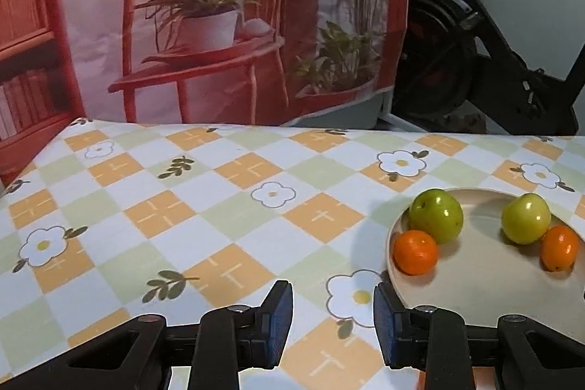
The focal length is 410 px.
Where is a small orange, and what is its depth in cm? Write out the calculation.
Pixel: (415, 250)
Endpoints: (392, 252), (438, 252)
Size in pixels = 438 - 392 = 46 px
True size ≈ 3.6 cm
Distance from the camera = focal length * true size / size in pixels = 410 * 3.6 / 46 = 32.1 cm
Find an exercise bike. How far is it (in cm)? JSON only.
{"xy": [442, 72], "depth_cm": 134.3}
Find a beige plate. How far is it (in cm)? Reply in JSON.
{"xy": [484, 277], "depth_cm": 31.7}
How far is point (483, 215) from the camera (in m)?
0.38
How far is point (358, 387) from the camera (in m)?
0.24
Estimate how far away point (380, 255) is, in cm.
34.1
